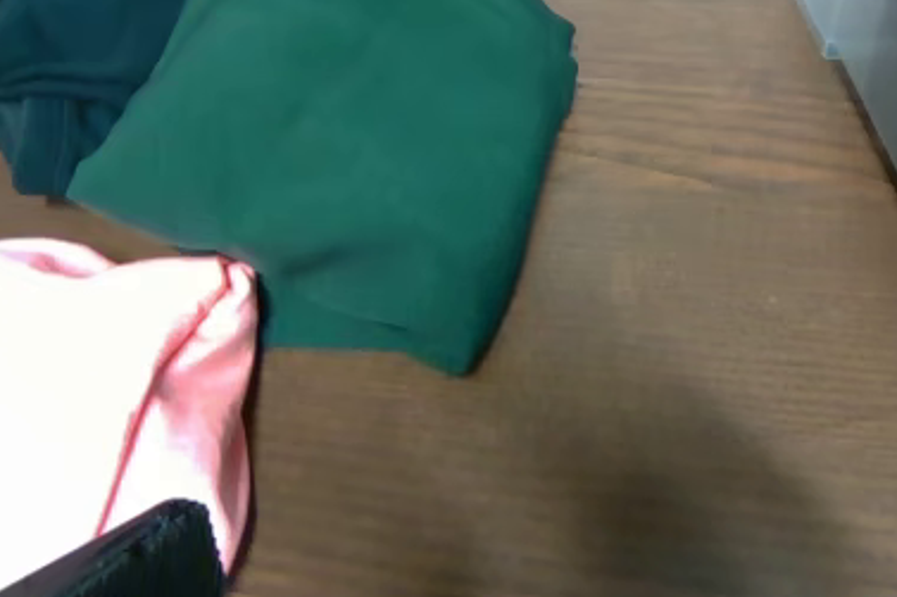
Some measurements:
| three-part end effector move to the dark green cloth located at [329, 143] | 3in left, then 0in up, then 6in forward. |
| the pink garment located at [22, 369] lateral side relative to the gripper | Left. |
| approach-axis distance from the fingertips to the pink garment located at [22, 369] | 4in. |
